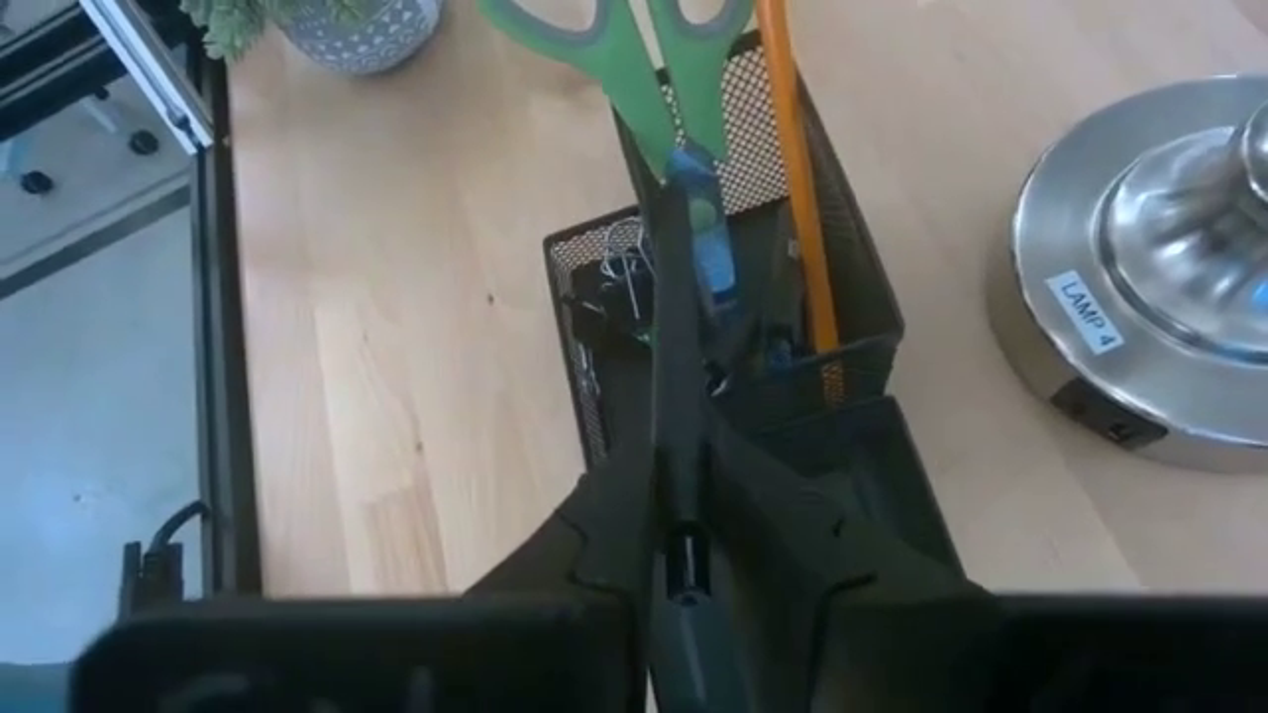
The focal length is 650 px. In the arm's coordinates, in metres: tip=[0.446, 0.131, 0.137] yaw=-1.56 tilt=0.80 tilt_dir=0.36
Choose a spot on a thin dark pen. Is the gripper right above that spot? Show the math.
Thin dark pen: at (666, 298)
Where the gripper would land: (696, 464)
Gap right in the picture ≈ -0.009 m
Gap up in the picture ≈ 0.038 m
Picture right, in the arm's axes = (cos(yaw), sin(yaw)) = (cos(-1.56), sin(-1.56)) = (0.011, -1.000)
Picture up, in the arm's axes = (-sin(yaw), cos(yaw)) = (1.000, 0.011)
Move = gap right * picture right + gap up * picture up = -0.009 * (0.011, -1.000) + 0.038 * (1.000, 0.011) = (0.038, 0.009) m
Target = tip + move = (0.446, 0.131) + (0.038, 0.009) = (0.484, 0.140) m
Length of the move = sqrt(0.038^2 + 0.009^2) = 0.039 m
Lined up (within 0.02 m)? 0.039 >= 0.02, so no
